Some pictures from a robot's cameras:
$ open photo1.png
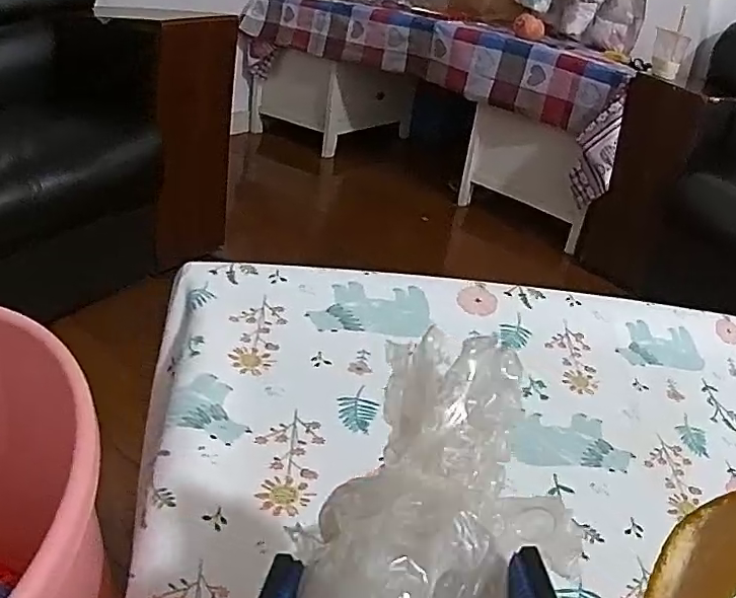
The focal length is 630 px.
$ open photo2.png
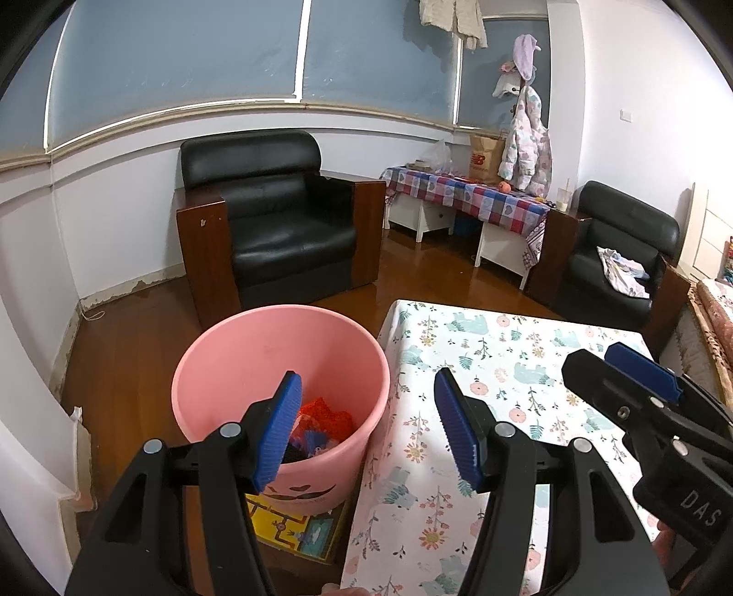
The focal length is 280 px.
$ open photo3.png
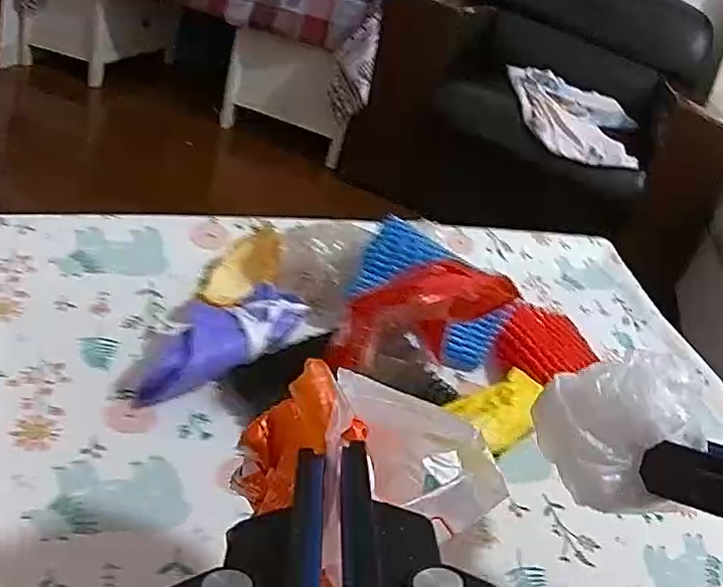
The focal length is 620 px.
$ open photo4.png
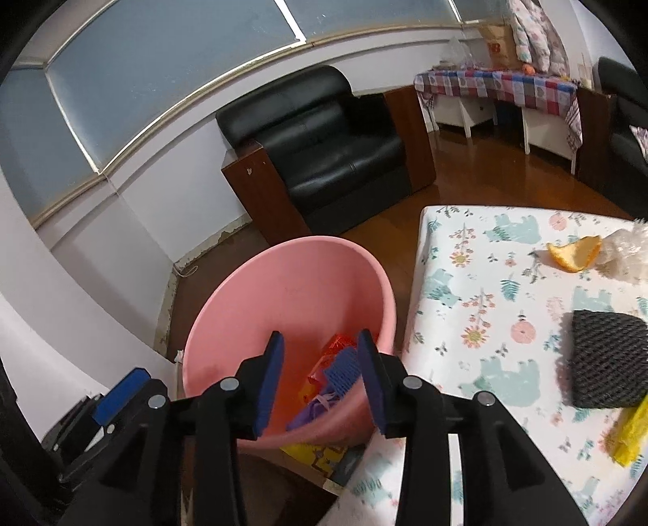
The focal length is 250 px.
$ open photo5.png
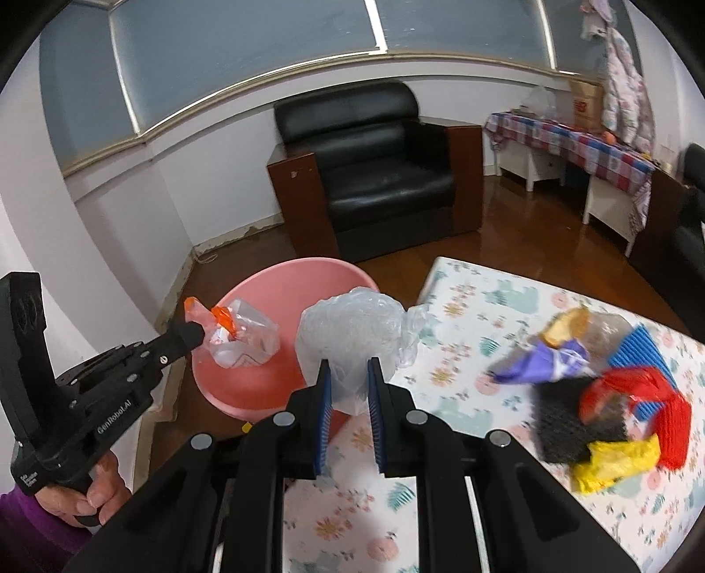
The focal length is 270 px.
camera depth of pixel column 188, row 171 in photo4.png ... 1372 mm.
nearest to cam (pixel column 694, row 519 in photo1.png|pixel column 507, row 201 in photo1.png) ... Pixel column 694, row 519 in photo1.png.
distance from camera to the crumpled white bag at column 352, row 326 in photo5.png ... 116 mm.
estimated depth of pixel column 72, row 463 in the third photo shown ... 231 mm.
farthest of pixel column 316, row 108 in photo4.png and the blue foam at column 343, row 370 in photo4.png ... Pixel column 316, row 108 in photo4.png.
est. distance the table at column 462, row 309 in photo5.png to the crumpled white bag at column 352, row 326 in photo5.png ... 210 mm.
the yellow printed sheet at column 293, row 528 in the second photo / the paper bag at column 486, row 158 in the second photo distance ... 2131 mm.
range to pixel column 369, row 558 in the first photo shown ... 99 mm.
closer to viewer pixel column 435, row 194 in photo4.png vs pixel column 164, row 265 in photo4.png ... Pixel column 435, row 194 in photo4.png.
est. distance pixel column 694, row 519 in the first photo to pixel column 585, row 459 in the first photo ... 136 mm.
